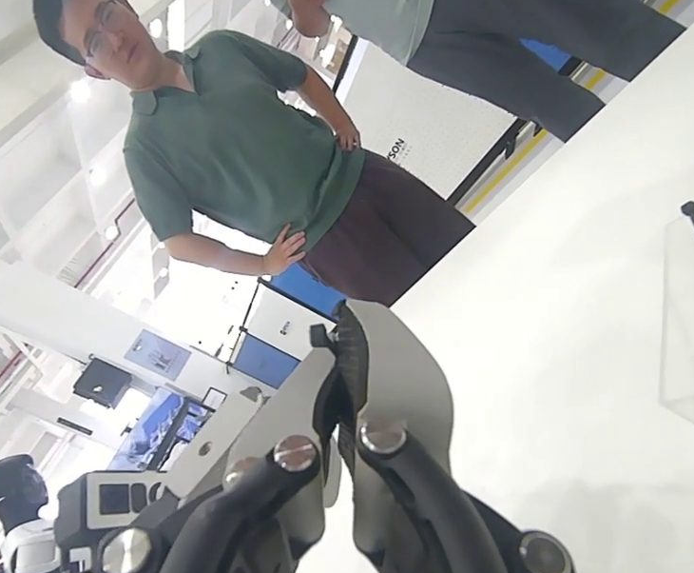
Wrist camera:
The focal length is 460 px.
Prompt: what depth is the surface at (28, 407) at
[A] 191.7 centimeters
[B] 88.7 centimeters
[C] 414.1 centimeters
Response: C

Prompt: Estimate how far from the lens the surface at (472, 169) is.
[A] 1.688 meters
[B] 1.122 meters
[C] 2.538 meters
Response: C

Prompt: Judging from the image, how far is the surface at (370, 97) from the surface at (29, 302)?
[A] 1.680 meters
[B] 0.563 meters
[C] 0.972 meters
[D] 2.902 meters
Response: D

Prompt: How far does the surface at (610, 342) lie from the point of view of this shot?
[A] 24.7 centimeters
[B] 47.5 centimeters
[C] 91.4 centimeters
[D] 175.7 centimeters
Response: A

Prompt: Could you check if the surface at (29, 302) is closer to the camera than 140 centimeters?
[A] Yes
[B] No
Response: B

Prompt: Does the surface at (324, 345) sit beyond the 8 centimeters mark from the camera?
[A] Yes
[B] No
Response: A

